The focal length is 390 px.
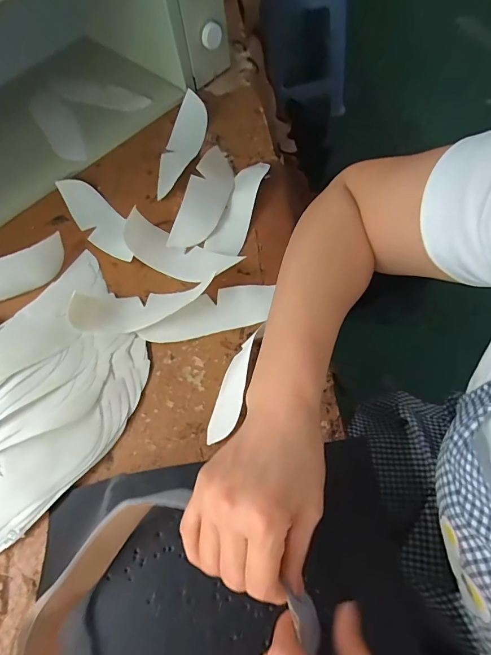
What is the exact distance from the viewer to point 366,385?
1.24 meters

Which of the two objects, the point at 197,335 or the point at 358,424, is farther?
the point at 358,424

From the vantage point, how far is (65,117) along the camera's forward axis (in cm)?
62.7

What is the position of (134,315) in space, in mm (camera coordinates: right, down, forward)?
(-136, -14, 476)

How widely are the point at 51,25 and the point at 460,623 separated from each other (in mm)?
1016

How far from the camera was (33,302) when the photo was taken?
19.22 inches

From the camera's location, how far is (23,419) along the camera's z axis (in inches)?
15.17

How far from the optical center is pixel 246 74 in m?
0.68

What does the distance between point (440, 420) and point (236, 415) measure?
0.28 m

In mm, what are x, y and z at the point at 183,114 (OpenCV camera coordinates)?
(-98, -336, 614)

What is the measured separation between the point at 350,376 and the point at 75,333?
3.282ft

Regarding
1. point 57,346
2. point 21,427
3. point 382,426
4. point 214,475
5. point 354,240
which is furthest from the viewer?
point 382,426

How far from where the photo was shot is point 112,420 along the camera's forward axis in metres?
0.41

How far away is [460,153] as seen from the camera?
0.26 meters

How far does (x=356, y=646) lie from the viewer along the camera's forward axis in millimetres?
240

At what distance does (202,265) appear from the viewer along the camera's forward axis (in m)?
0.50

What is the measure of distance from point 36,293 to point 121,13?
475 millimetres

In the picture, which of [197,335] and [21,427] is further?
[197,335]

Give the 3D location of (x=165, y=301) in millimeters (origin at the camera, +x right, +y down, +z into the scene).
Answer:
(-100, -33, 485)

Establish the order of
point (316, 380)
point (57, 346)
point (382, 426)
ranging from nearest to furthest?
point (316, 380), point (57, 346), point (382, 426)

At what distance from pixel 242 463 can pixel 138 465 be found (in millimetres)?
197

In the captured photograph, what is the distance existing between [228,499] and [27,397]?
26.8 cm

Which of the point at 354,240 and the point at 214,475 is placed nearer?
the point at 214,475
